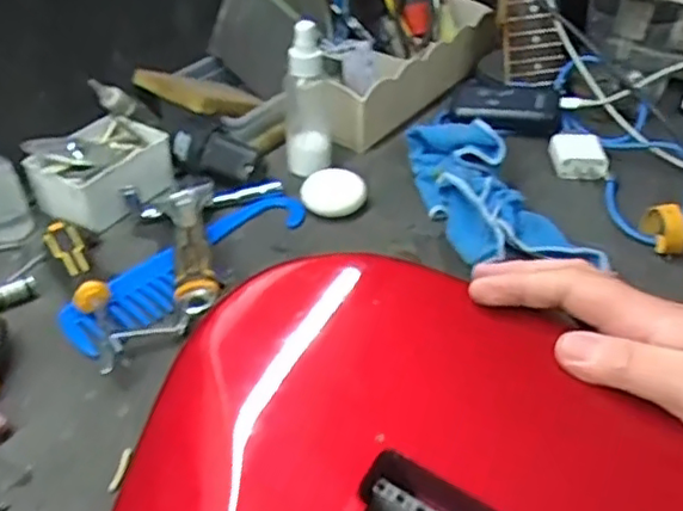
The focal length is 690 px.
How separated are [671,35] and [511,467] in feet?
1.984

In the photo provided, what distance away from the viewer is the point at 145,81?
67.2cm

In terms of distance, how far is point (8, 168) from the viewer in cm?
56.8

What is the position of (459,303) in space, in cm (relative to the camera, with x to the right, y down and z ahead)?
(6.4, 2.6, 38.0)

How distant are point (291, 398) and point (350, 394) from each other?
2.9 centimetres

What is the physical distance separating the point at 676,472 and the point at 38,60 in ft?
1.848

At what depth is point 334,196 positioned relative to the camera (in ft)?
1.992

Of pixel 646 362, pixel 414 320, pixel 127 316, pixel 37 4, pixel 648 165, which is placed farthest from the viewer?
pixel 648 165

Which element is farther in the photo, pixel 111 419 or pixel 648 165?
pixel 648 165

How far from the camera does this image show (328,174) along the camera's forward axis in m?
0.621

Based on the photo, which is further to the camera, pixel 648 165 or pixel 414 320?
pixel 648 165

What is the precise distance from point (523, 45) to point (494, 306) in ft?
1.466

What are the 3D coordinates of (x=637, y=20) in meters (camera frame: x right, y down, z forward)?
(0.343, -0.272, 0.805)

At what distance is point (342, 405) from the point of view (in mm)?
344

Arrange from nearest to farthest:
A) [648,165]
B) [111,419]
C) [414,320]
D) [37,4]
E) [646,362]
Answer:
[646,362], [414,320], [111,419], [37,4], [648,165]

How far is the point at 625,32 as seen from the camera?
0.810m

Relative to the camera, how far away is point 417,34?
2.596 feet

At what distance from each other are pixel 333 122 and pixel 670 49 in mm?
396

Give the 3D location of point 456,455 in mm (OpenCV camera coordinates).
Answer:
(54, 93, 325)

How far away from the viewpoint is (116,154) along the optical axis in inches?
24.12

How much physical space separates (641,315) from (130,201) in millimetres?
421

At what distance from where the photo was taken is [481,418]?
1.125 ft

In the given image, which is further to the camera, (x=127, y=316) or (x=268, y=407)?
(x=127, y=316)
